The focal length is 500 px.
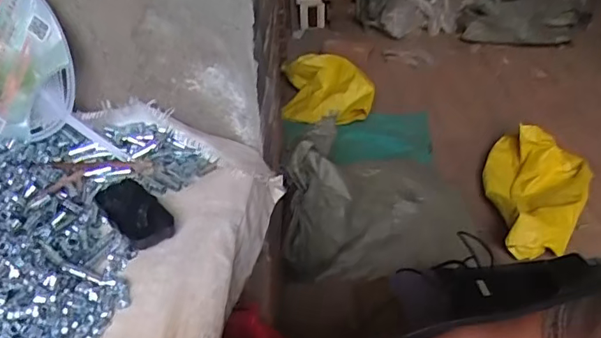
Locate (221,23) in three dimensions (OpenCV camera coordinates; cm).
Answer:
(-9.6, -17.4, 60.8)

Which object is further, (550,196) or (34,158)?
(550,196)

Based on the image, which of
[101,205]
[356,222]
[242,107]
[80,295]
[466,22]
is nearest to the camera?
[80,295]

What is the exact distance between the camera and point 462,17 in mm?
2385

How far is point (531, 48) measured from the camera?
230.3 centimetres

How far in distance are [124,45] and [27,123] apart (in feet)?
0.518

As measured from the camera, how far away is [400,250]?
1.304 metres

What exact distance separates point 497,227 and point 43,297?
4.310 ft

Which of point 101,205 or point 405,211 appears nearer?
point 101,205

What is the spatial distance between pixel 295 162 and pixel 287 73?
92.5cm

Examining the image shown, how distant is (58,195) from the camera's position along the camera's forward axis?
0.590m

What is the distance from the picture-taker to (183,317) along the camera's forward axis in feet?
1.511

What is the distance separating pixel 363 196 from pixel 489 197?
486mm

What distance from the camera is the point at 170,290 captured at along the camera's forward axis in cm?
49.0

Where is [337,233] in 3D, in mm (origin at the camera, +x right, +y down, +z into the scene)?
(91, 160, 1249)

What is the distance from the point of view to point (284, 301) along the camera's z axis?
1260mm

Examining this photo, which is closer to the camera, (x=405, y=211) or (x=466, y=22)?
(x=405, y=211)

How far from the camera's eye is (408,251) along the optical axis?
4.305 feet

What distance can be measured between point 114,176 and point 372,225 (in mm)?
783

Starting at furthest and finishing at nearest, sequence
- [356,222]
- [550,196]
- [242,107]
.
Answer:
1. [550,196]
2. [356,222]
3. [242,107]

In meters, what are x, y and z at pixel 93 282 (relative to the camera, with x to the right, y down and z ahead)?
(-0.202, 0.110, 0.498)

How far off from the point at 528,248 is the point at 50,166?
45.14 inches

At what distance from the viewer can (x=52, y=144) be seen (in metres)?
0.660
